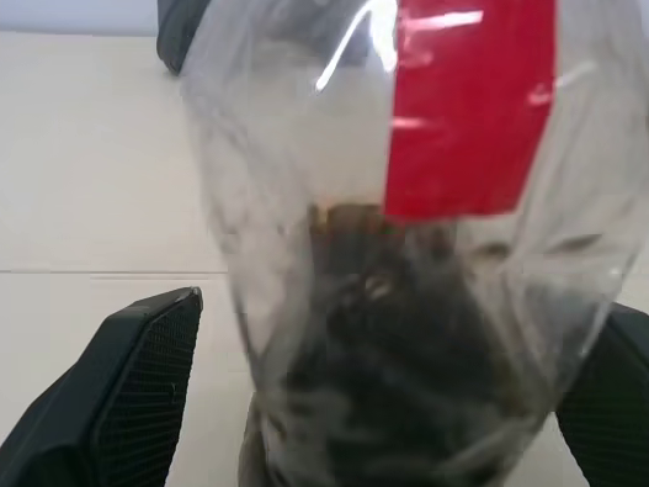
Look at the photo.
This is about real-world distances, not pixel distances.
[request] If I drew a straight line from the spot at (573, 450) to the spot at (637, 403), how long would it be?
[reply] Roughly 16 mm.
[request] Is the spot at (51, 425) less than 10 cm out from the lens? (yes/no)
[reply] Yes.
